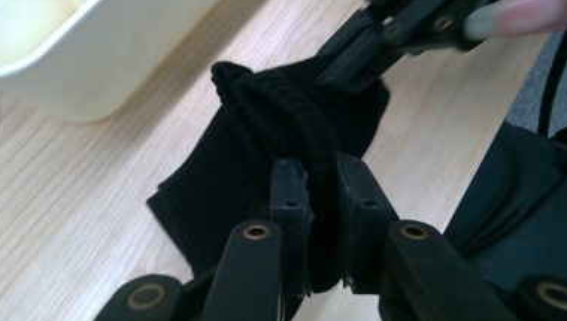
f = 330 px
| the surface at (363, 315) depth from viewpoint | 182 millimeters |
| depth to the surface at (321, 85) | 163 millimeters |
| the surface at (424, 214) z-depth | 197 millimeters |
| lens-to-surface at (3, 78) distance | 111 millimeters |
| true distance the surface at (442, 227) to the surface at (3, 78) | 222 millimeters |
